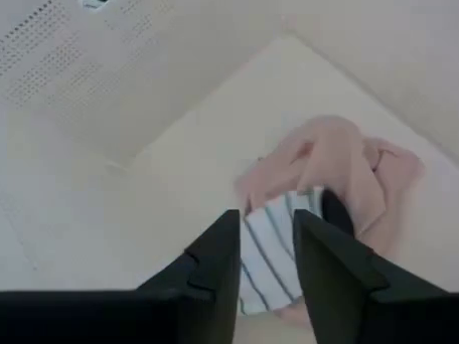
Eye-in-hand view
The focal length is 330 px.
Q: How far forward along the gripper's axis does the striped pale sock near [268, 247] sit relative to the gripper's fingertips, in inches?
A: 5.3in.
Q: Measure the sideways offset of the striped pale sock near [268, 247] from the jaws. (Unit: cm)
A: 1.6cm right.
